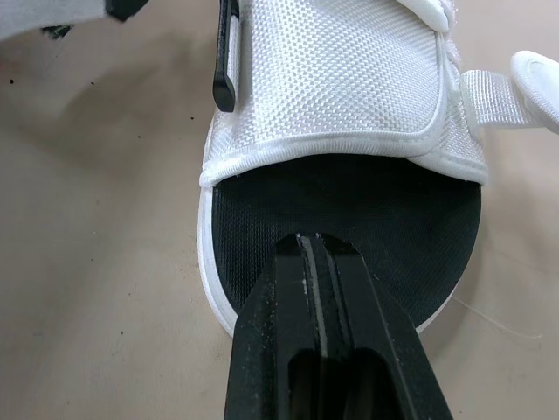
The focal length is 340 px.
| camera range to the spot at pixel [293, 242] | 8.4 cm. |
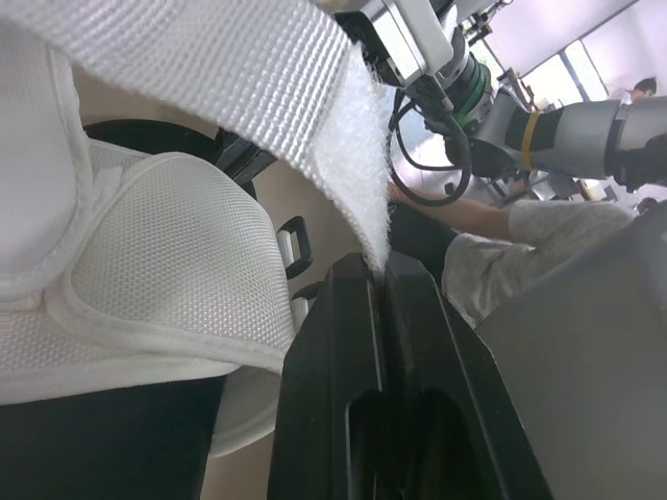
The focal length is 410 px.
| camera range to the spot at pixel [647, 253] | 25.4 cm. |
